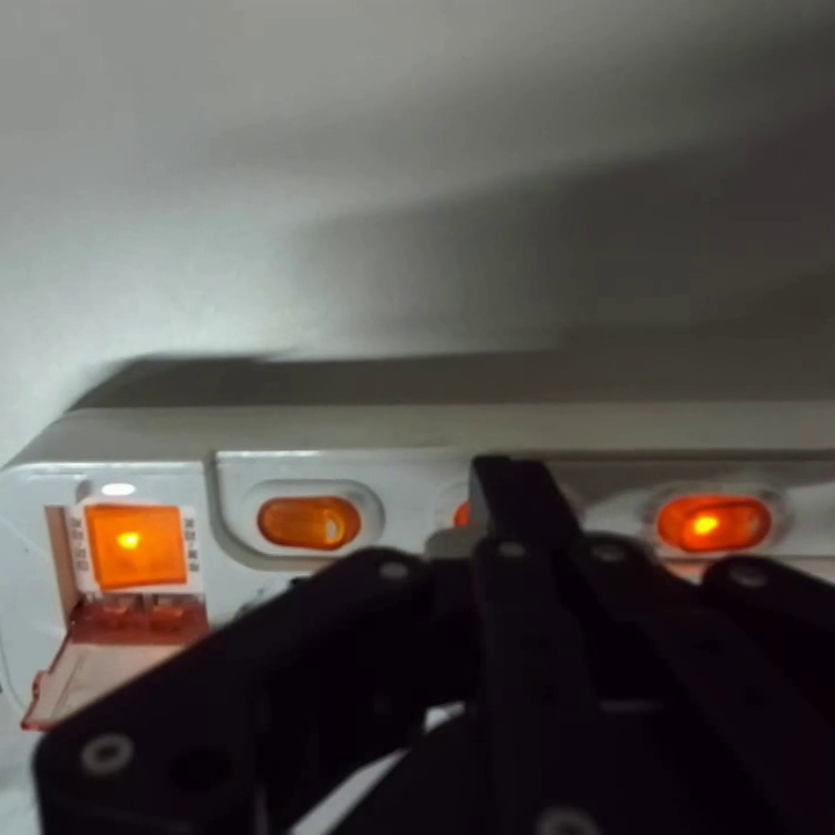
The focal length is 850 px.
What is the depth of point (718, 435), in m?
0.177
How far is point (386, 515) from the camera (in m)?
0.182
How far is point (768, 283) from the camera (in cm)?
19.5
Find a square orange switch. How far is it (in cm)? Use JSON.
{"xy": [137, 549], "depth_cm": 18.9}
